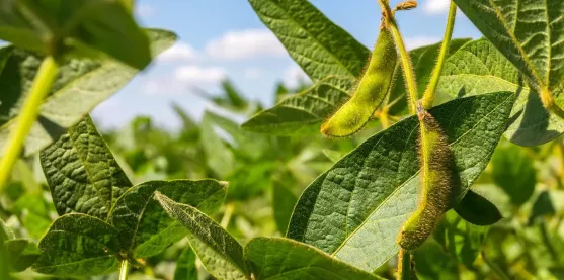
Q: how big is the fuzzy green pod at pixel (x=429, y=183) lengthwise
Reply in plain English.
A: Maybe 44 mm.
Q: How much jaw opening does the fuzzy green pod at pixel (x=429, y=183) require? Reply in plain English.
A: Approximately 11 mm.
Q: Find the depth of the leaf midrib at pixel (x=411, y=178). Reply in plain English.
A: 364 mm, roughly.
